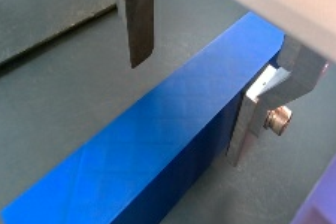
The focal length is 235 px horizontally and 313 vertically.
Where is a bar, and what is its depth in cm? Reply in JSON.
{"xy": [146, 175], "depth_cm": 10.9}
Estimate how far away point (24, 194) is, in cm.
10.4
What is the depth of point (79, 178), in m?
0.108
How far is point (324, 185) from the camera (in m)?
0.070
